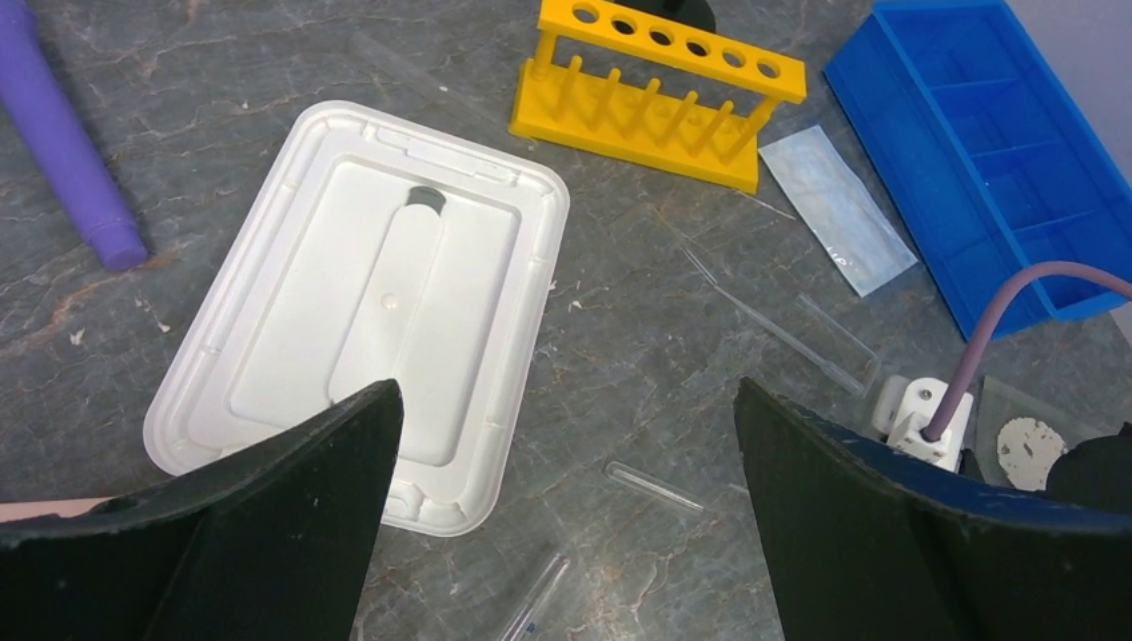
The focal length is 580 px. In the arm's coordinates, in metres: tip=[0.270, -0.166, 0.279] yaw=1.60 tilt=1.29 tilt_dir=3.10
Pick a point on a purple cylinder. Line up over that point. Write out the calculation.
Purple cylinder: at (60, 134)
Spot straight below the gripper: (476, 499)
Offset right in the picture ~ -0.288 m
Offset up in the picture ~ 0.219 m
Picture right, in the arm's axes = (cos(yaw), sin(yaw)) = (cos(1.60), sin(1.60)) = (-0.029, 1.000)
Picture up, in the arm's axes = (-sin(yaw), cos(yaw)) = (-1.000, -0.029)
Move = offset right * picture right + offset up * picture up = -0.288 * (-0.029, 1.000) + 0.219 * (-1.000, -0.029) = (-0.211, -0.294) m
Target = tip + move = (0.270, -0.166) + (-0.211, -0.294) = (0.059, -0.460) m
Length of the move = sqrt((-0.211)**2 + (-0.294)**2) = 0.362 m
Lined up already (within 0.02 m)? 0.362 >= 0.02, so no
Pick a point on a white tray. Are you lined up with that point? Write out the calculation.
White tray: at (267, 334)
Spot straight below the gripper: (476, 499)
Offset right in the picture ~ -0.147 m
Offset up in the picture ~ 0.104 m
Picture right, in the arm's axes = (cos(yaw), sin(yaw)) = (cos(1.60), sin(1.60)) = (-0.029, 1.000)
Picture up, in the arm's axes = (-sin(yaw), cos(yaw)) = (-1.000, -0.029)
Move = offset right * picture right + offset up * picture up = -0.147 * (-0.029, 1.000) + 0.104 * (-1.000, -0.029) = (-0.100, -0.150) m
Target = tip + move = (0.270, -0.166) + (-0.100, -0.150) = (0.170, -0.316) m
Length of the move = sqrt((-0.100)**2 + (-0.150)**2) = 0.180 m
Lined up (within 0.02 m)? 0.180 >= 0.02, so no
